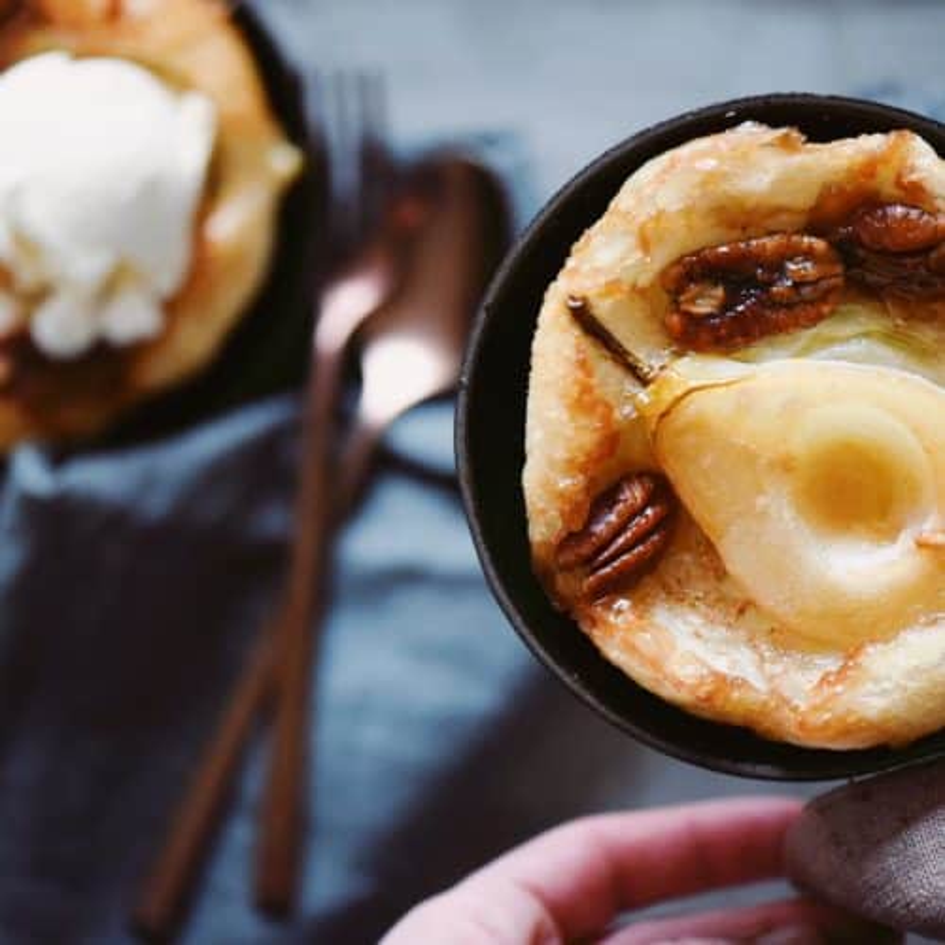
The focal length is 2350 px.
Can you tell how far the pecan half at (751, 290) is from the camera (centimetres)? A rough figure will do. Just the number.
39
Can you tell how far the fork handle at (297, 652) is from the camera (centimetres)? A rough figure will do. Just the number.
54
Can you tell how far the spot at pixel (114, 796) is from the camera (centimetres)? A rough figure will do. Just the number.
56
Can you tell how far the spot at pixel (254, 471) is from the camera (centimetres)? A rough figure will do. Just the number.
55
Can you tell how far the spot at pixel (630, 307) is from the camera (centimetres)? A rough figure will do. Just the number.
39
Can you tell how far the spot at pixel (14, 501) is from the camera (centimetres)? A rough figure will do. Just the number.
54
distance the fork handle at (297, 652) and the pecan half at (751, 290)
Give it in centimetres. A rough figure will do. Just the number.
19
